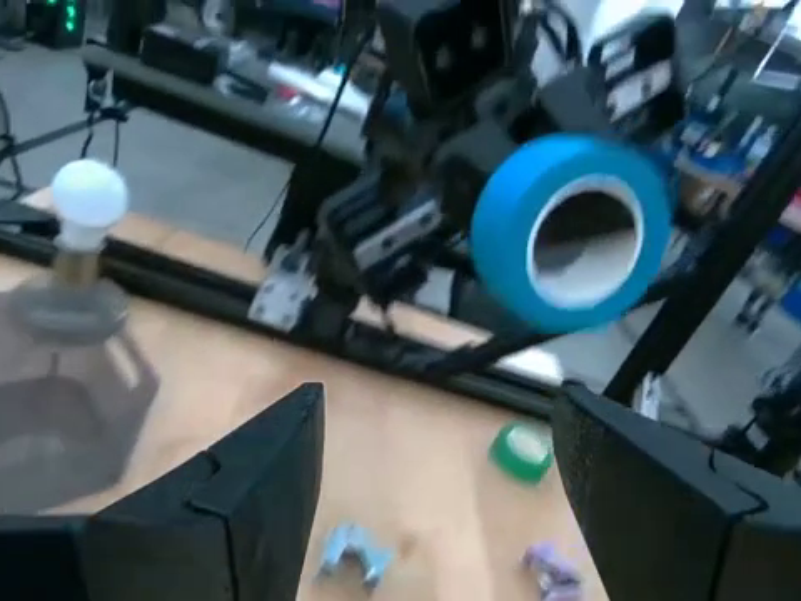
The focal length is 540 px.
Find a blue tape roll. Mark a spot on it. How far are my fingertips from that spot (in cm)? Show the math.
Where the fingertips would meet: pixel (435, 400), depth ≈ 11.0 cm
Blue tape roll: pixel (564, 164), depth ≈ 16.2 cm
Forward = object depth − fingertip depth = 16.2 − 11.0 = 5.2 cm
Right of the fingertips ≈ 4.4 cm
Down from the fingertips ≈ -6.2 cm
Straight-line distance = √(forward² + right² + down²) = √(5.2² + 4.4² + (-6.2)²) = 9.2 cm
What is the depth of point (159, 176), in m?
2.717
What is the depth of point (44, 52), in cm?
370.7
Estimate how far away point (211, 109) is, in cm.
79.2
